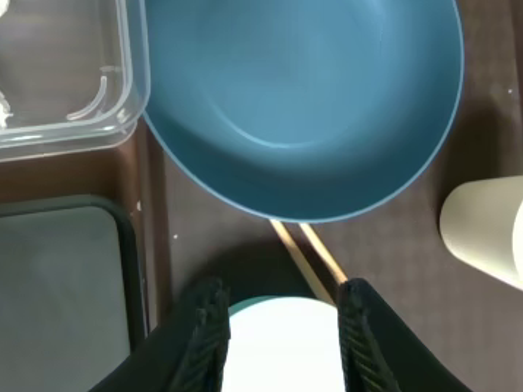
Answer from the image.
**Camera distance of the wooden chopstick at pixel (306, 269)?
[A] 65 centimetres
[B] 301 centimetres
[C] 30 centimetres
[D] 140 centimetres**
C

